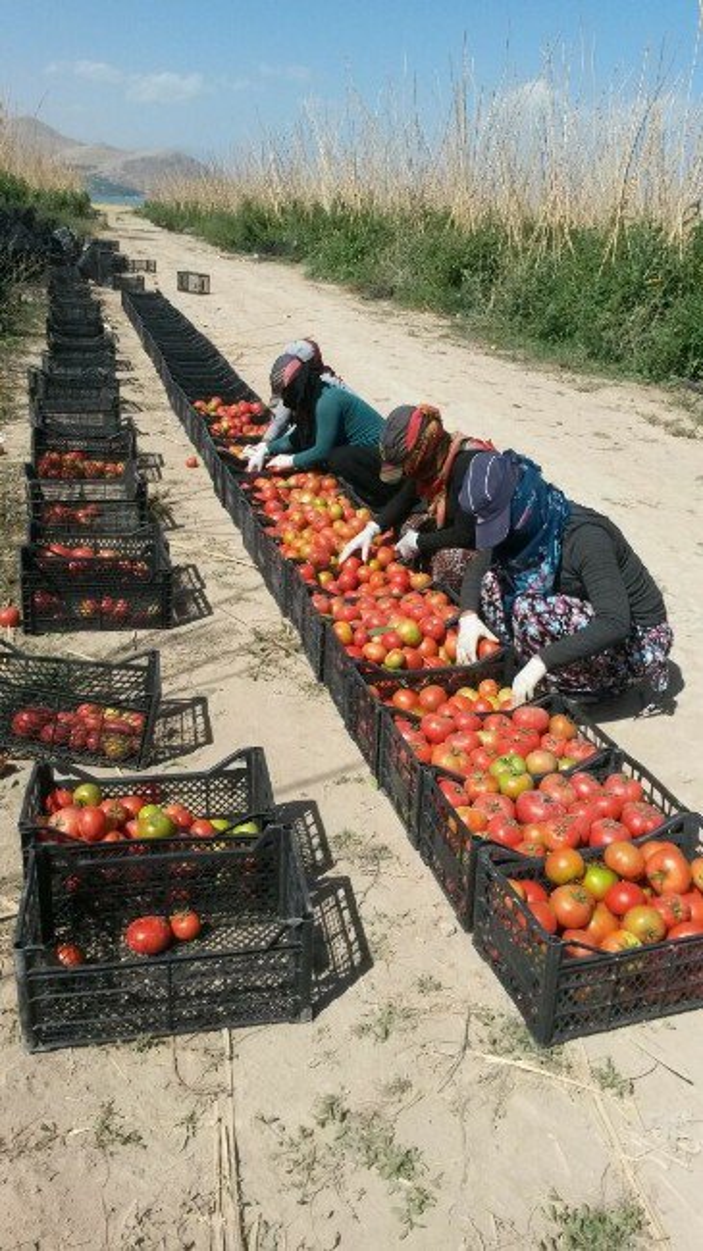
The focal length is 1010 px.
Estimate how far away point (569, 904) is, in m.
3.183
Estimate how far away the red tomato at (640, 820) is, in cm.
353.7
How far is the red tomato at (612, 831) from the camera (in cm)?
348.4
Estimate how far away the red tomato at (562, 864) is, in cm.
332.2
